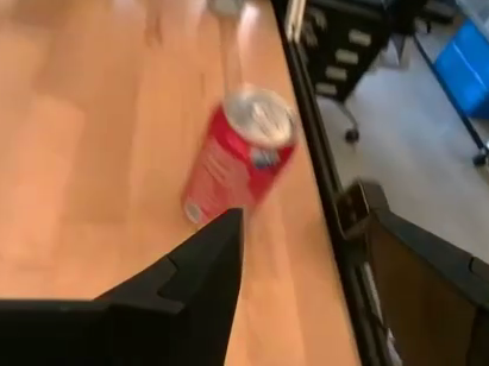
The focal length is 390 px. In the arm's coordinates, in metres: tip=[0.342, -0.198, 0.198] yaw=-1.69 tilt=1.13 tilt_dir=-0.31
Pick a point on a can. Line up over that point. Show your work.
Can: at (239, 158)
Spot straight below the gripper: below the image
Offset right in the image ~ 0.007 m
Offset up in the image ~ 0.109 m
Image right, in the arm's axes = (cos(yaw), sin(yaw)) = (cos(-1.69), sin(-1.69)) = (-0.119, -0.993)
Image up, in the arm's axes = (-sin(yaw), cos(yaw)) = (0.993, -0.119)
Move = offset right * image right + offset up * image up = 0.007 * (-0.119, -0.993) + 0.109 * (0.993, -0.119) = (0.107, -0.020) m
Target = tip + move = (0.342, -0.198) + (0.107, -0.020) = (0.449, -0.218) m
Distance to move = sqrt(0.107**2 + (-0.020)**2) = 0.109 m
Lined up already (within 0.02 m)? 0.109 >= 0.02, so no
